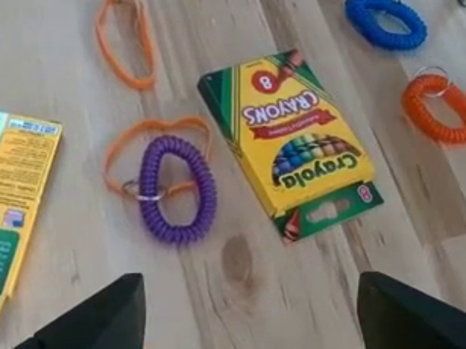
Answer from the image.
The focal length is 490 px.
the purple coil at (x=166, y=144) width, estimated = 4 cm.
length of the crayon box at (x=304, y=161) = 11 cm.
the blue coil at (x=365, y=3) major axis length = 6 cm.
